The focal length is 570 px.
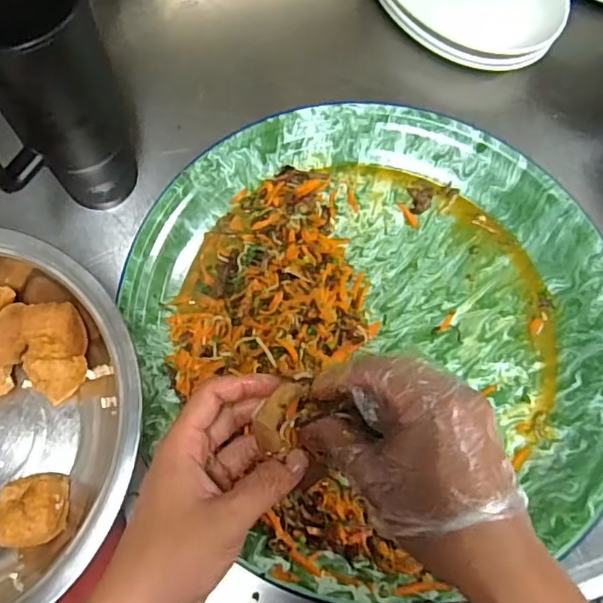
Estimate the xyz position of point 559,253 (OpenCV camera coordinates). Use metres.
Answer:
(0.240, -0.048, 0.564)

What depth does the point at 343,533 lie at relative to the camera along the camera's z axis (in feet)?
1.510

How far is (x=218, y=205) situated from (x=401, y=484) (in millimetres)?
351

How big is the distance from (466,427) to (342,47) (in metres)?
0.512

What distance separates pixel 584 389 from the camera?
1.729 ft

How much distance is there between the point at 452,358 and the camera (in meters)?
0.534

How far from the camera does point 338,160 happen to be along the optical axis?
597 mm

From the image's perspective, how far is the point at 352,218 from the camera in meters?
0.573

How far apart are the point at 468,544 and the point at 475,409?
2.49 inches

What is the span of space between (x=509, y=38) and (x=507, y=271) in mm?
269

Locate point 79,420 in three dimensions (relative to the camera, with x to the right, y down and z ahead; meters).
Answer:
(-0.192, 0.101, 0.475)

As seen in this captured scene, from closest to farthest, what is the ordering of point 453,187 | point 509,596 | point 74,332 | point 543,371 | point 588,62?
1. point 509,596
2. point 74,332
3. point 543,371
4. point 453,187
5. point 588,62

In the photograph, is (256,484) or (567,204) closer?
(256,484)

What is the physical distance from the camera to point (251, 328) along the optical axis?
1.601 feet

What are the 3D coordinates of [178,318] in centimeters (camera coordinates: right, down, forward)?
(-11.7, 1.4, 52.2)

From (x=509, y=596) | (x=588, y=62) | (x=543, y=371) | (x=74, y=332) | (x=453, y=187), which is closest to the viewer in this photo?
(x=509, y=596)

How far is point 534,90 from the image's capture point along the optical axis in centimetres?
67.3

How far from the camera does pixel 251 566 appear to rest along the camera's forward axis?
43.3cm

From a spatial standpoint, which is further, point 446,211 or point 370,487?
point 446,211

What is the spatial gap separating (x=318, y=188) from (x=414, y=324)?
16.3 centimetres

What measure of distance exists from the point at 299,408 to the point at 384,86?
1.448 ft

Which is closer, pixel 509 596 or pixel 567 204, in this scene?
pixel 509 596

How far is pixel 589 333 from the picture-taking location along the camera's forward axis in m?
0.541
